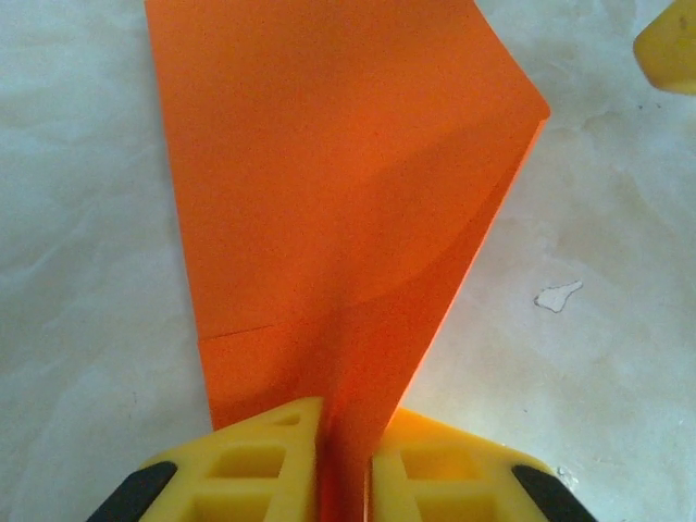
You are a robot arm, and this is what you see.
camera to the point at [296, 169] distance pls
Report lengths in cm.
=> about 11.8 cm
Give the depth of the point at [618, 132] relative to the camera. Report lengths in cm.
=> about 14.7 cm
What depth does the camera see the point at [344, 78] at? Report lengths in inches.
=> about 5.2 in
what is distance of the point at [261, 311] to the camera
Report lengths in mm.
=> about 104 mm
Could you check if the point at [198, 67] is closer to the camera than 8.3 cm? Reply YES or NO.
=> NO
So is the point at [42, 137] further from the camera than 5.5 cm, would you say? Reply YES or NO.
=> YES
